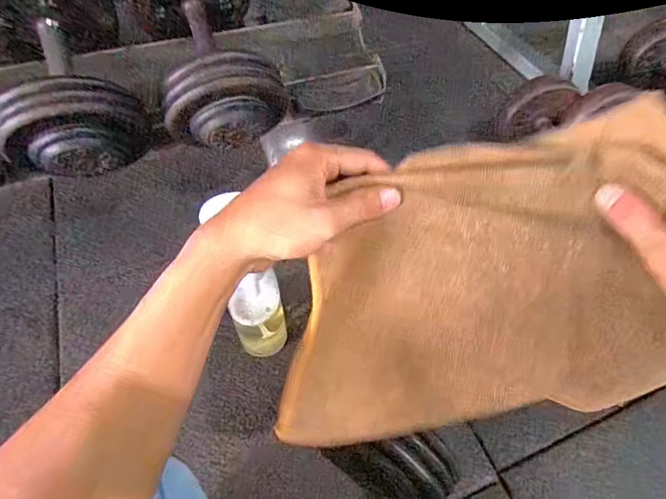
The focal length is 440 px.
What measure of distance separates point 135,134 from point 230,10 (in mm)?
242

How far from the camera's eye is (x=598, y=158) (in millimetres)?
279

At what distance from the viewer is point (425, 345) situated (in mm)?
319

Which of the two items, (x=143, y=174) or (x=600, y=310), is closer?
(x=600, y=310)

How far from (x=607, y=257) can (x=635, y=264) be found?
0.01 metres

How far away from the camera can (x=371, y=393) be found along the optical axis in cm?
32.8

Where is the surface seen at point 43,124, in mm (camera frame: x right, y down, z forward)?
(-334, -145, 532)

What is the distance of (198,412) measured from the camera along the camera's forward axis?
59.8 centimetres

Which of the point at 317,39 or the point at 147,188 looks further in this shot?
the point at 317,39

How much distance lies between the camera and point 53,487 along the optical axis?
22.5cm

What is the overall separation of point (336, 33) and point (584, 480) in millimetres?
793

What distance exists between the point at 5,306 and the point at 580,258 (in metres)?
0.78

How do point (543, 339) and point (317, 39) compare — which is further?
point (317, 39)

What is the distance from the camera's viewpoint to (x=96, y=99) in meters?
0.57

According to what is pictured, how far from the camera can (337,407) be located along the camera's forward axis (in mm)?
331

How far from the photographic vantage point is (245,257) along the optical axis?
26.9 cm

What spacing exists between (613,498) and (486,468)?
0.515 ft

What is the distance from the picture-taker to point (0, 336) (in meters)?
0.70

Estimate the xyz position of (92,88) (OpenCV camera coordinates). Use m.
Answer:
(-0.295, -0.199, 0.563)

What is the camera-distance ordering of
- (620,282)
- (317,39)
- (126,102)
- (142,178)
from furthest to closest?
(317,39)
(142,178)
(126,102)
(620,282)

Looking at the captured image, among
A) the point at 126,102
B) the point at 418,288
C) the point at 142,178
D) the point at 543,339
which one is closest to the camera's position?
the point at 543,339

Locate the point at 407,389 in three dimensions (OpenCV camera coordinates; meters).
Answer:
(0.057, 0.104, 0.323)

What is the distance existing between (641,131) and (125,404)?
1.148 ft
